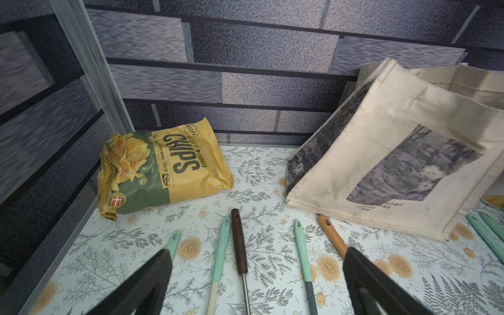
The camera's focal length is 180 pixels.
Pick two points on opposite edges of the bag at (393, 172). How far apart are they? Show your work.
Physical span ≈ 30.2 cm
Endpoints: (384, 228), (412, 70)
Span in pixels = √((412 - 384)² + (228 - 70)²) = 160 px
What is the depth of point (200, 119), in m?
0.522
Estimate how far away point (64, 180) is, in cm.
35.3
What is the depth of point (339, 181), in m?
0.349
